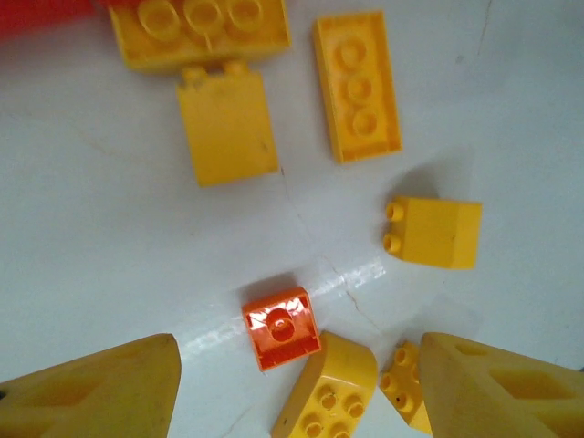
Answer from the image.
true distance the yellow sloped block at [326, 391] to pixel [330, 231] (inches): 3
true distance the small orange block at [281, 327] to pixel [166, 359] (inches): 4
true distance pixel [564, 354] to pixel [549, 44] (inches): 8
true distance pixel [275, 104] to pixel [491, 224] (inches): 5
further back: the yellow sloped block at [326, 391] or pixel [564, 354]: pixel [564, 354]
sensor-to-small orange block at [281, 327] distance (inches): 7
